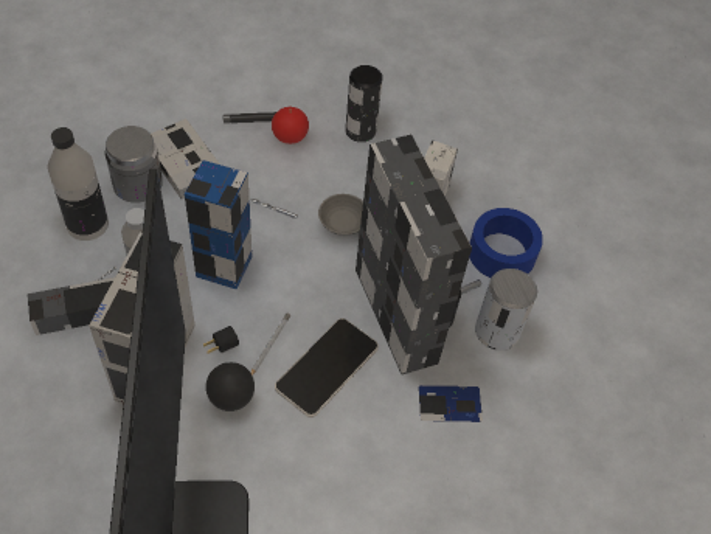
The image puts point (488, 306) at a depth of 127 centimetres.
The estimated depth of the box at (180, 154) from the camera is 147 centimetres.
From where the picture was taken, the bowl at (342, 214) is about 145 centimetres away.
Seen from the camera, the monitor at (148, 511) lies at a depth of 84 centimetres.
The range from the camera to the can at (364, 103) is 146 centimetres.
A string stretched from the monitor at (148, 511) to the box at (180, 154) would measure 76 centimetres.
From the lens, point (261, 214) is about 144 centimetres away.
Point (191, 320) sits 129 centimetres from the camera.
